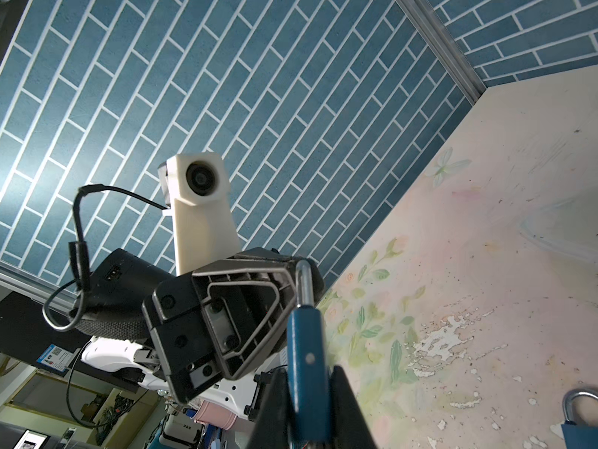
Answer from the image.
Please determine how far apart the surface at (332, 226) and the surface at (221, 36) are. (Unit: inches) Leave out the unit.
19.1
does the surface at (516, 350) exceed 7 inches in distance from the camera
yes
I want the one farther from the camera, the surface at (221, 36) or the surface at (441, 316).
surface at (221, 36)
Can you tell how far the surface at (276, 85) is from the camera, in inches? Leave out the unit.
23.4
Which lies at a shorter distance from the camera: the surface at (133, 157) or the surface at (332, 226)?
surface at (133, 157)
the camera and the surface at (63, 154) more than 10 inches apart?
yes
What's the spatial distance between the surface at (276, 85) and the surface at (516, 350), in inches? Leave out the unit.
24.4
